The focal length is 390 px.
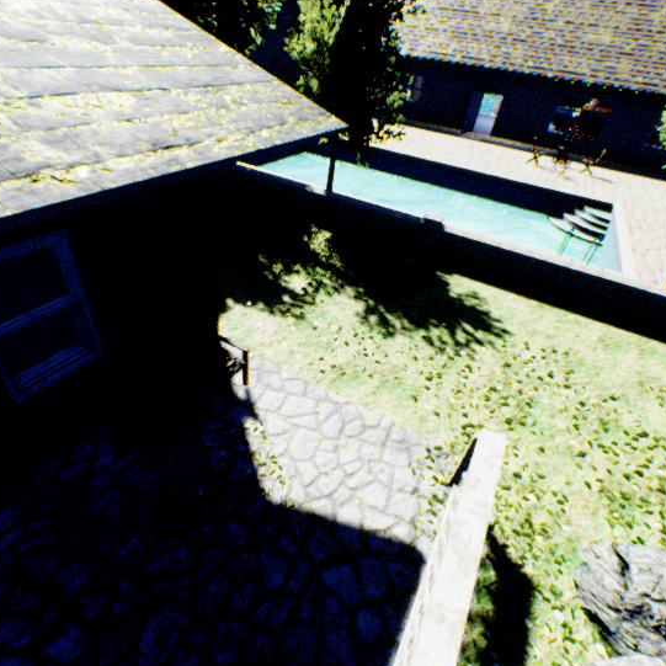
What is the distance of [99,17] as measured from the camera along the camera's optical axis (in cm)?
399

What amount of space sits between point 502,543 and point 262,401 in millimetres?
3501

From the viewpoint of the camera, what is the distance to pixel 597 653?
12.4 ft

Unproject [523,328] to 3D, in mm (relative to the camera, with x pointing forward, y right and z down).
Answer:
(8316, 3914, -76)

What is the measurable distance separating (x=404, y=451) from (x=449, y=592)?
7.86ft

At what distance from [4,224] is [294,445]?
4001mm

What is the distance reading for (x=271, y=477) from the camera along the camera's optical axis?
478 centimetres

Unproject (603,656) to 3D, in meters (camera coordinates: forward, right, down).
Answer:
(3.77, 2.58, 3.11)

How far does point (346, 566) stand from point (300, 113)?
4.91 meters

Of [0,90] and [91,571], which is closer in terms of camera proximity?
[0,90]

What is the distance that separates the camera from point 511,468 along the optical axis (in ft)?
17.7

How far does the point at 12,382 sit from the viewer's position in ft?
12.8

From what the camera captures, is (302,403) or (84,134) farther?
(302,403)

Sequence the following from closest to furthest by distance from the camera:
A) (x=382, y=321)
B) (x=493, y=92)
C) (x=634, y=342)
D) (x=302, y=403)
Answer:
1. (x=302, y=403)
2. (x=382, y=321)
3. (x=634, y=342)
4. (x=493, y=92)

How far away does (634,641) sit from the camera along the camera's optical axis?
3704mm

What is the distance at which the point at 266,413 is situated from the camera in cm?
558

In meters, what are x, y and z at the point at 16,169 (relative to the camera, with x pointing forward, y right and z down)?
(2.13, -1.74, -0.90)

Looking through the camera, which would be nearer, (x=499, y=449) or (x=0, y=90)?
(x=0, y=90)

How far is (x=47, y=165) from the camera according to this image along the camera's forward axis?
225 cm

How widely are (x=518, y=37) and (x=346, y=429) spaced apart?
2872 cm

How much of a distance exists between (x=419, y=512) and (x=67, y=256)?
15.7 ft

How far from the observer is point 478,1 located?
25963mm

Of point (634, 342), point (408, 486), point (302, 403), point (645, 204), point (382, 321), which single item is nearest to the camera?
point (408, 486)
